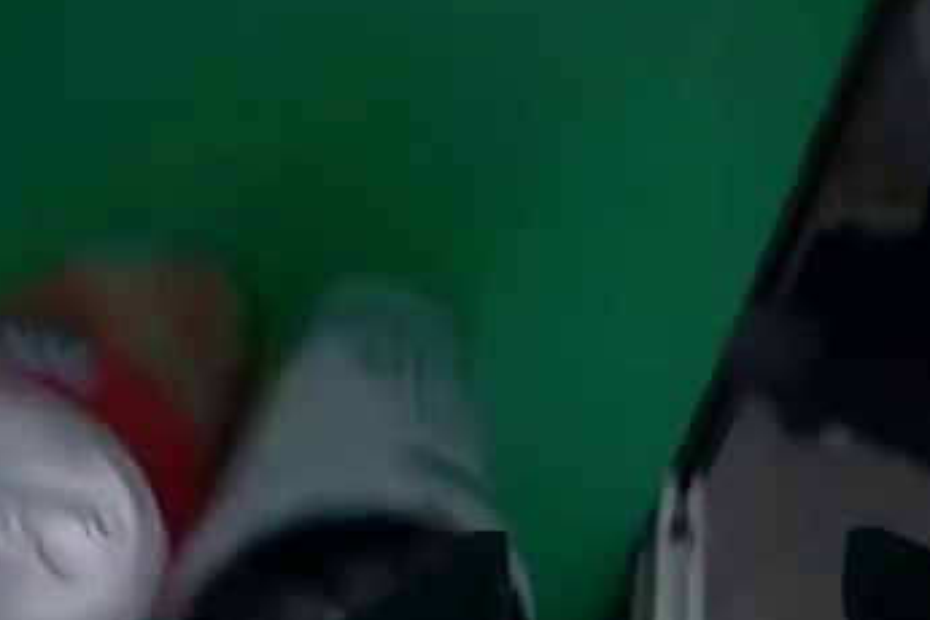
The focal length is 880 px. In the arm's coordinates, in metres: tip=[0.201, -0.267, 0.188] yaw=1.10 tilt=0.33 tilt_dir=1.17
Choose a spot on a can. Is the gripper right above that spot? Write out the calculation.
Can: pixel (4, 467)
Where the gripper would land: (440, 309)
Gap right in the picture ≈ -0.088 m
Gap up in the picture ≈ 0.003 m
Picture right, in the arm's axes = (cos(yaw), sin(yaw)) = (cos(1.10), sin(1.10)) = (0.454, 0.891)
Picture up, in the arm's axes = (-sin(yaw), cos(yaw)) = (-0.891, 0.454)
Move = gap right * picture right + gap up * picture up = -0.088 * (0.454, 0.891) + 0.003 * (-0.891, 0.454) = (-0.043, -0.077) m
Target = tip + move = (0.201, -0.267) + (-0.043, -0.077) = (0.158, -0.344) m
Distance to move = sqrt((-0.043)^2 + (-0.077)^2) = 0.088 m
Lined up (within 0.02 m)? 0.088 >= 0.02, so no
